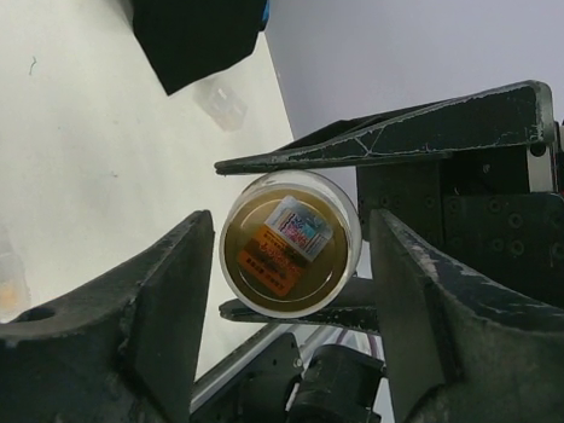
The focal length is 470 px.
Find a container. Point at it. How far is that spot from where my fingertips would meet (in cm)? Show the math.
Where the fingertips would meet: pixel (289, 220), depth: about 14.9 cm
Container: pixel (291, 239), depth: about 13.7 cm
Forward = object depth - fingertip depth = 13.7 - 14.9 = -1.2 cm
Right of the fingertips: about 0.1 cm
Down from the fingertips: about 0.4 cm
Straight-line distance = sqrt(forward^2 + right^2 + down^2) = sqrt((-1.2)^2 + 0.1^2 + 0.4^2) = 1.3 cm
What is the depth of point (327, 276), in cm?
13.6
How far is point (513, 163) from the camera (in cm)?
17.7
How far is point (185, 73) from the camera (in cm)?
50.7
